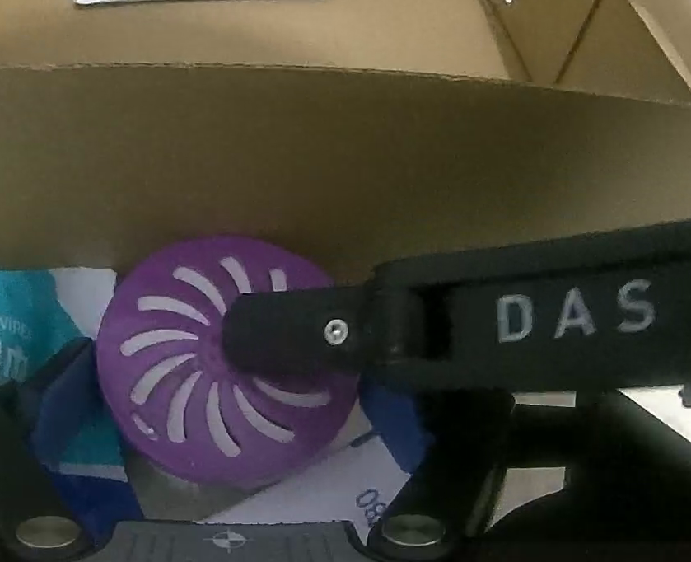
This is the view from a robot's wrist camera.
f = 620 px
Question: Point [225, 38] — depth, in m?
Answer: 0.273 meters or so.

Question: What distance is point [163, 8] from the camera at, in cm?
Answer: It's roughly 27.6 centimeters from the lens.

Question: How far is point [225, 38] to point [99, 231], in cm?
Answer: Best guess: 16.5 centimeters.

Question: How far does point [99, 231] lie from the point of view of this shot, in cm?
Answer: About 14.6 centimeters from the camera.

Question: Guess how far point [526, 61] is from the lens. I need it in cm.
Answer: The depth is 29.0 centimeters.

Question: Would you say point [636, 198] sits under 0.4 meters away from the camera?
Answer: Yes

